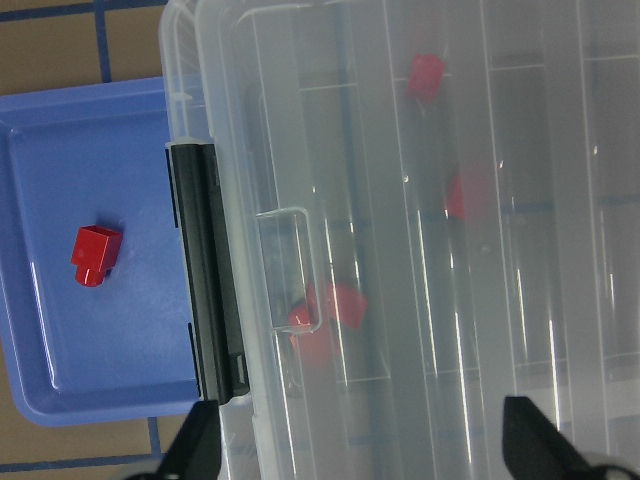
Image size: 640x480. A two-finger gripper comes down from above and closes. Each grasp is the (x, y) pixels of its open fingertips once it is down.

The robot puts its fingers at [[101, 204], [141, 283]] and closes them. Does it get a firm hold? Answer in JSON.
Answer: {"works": false, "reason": "slips"}

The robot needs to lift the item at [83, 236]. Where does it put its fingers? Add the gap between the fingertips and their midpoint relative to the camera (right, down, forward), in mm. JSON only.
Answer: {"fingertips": [[79, 214], [118, 293]], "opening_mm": 88, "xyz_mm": [-224, 12, 465]}

